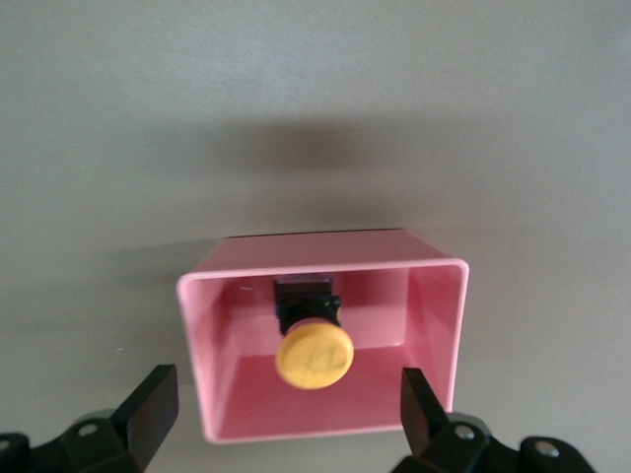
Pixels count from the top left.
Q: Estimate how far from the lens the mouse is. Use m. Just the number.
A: no mouse visible
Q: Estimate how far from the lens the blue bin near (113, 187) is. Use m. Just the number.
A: not in this picture
Q: Give the pixel coordinates of a pink bin.
A: (325, 251)
